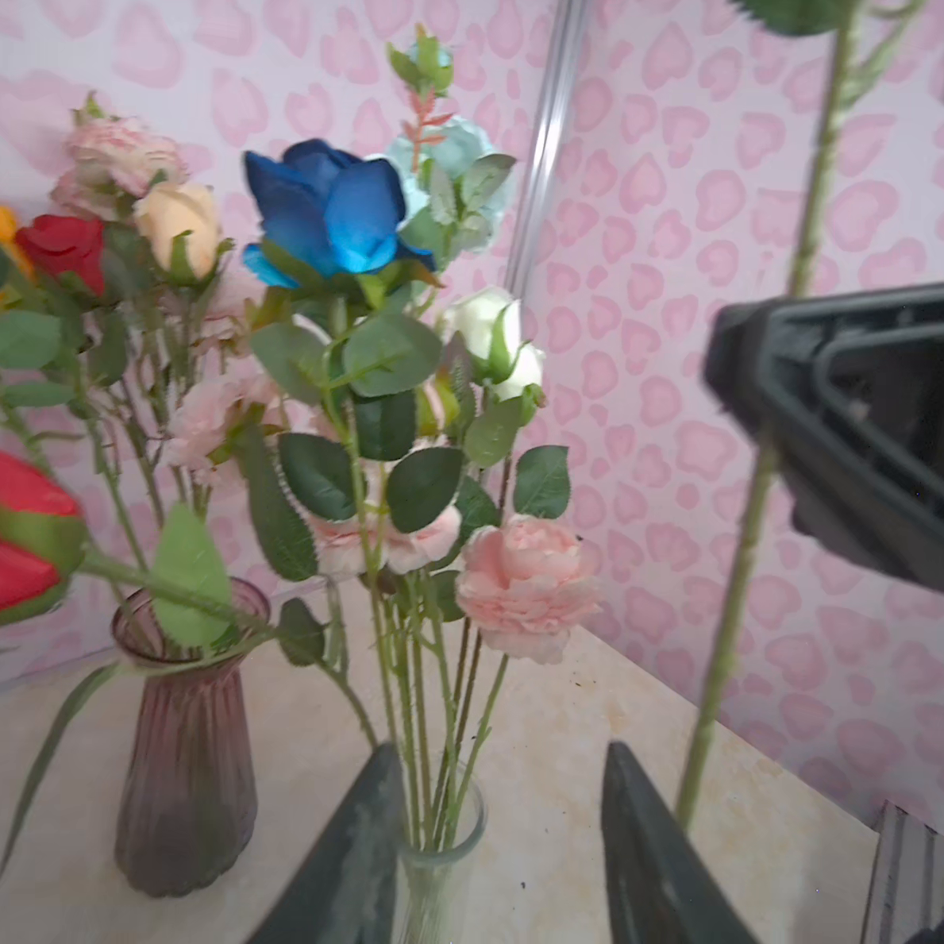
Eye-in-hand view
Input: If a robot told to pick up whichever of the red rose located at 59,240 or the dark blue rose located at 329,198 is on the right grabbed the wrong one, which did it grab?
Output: the red rose
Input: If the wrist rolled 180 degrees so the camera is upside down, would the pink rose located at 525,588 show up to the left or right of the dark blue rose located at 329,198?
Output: left
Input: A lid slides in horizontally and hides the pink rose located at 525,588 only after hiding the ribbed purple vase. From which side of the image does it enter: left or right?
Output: left
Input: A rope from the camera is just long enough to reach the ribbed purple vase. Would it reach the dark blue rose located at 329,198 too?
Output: yes
